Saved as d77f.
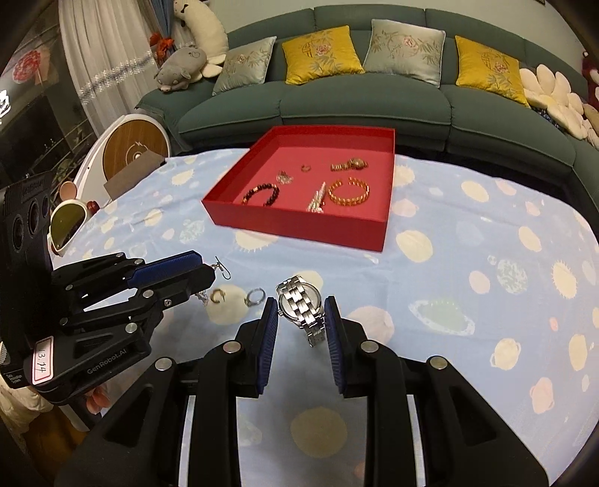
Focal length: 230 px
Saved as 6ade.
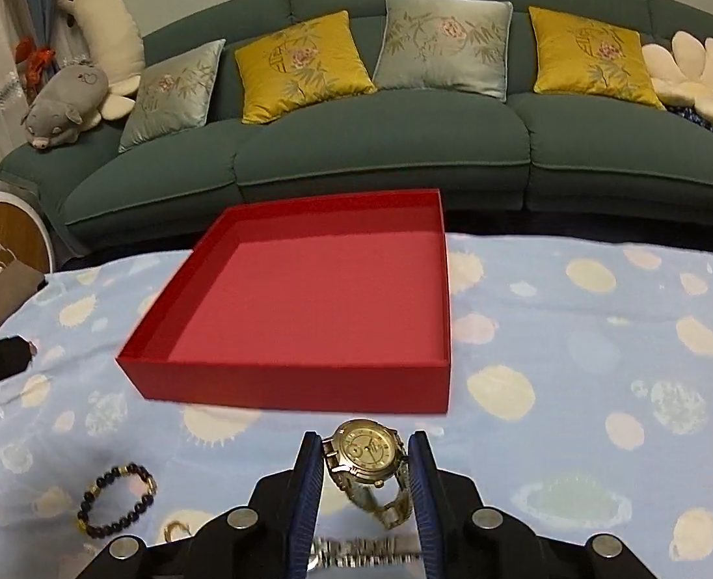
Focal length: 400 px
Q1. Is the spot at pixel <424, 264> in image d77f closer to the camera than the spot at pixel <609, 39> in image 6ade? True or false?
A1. true

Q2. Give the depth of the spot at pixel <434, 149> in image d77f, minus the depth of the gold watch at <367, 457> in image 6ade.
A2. 26.4 inches

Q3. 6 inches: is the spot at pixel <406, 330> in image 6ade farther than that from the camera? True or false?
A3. true

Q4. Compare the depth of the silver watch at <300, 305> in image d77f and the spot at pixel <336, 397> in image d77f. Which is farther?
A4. the spot at pixel <336, 397> in image d77f

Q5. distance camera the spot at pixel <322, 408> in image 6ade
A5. 9.9 inches

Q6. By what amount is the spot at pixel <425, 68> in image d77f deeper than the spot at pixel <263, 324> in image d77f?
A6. 26.2 inches

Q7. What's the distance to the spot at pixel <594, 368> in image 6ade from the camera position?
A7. 9.8 inches

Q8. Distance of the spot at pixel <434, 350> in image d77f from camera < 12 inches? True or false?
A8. true

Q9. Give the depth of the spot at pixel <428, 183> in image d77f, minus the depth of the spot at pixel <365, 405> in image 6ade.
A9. 2.5 inches

